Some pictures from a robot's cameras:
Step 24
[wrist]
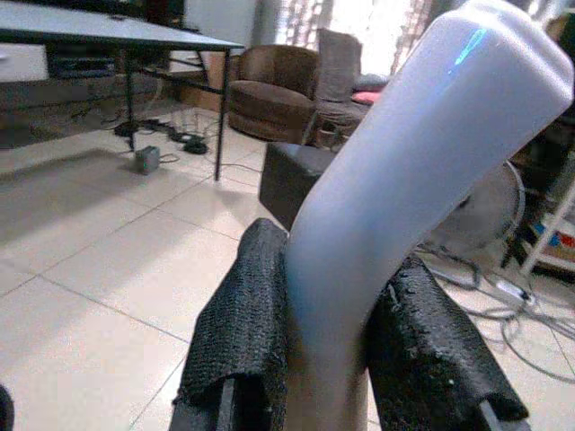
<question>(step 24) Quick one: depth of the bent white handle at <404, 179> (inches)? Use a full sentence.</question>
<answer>The distance from the camera to the bent white handle at <404, 179> is 2.5 in.</answer>
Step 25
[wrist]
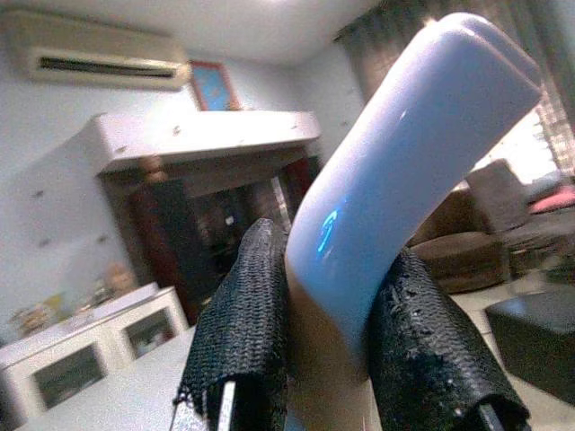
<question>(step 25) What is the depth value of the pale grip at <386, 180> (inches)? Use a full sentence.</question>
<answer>The camera sees the pale grip at <386, 180> at a depth of 2.6 in.</answer>
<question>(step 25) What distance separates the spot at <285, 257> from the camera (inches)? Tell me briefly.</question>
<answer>The camera depth at the spot at <285, 257> is 3.0 in.</answer>
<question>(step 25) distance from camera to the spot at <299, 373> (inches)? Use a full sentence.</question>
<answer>In camera coordinates, the spot at <299, 373> has a depth of 3.0 in.</answer>
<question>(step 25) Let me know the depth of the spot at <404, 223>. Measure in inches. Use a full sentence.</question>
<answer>The spot at <404, 223> lies at roughly 2.7 in from the camera.</answer>
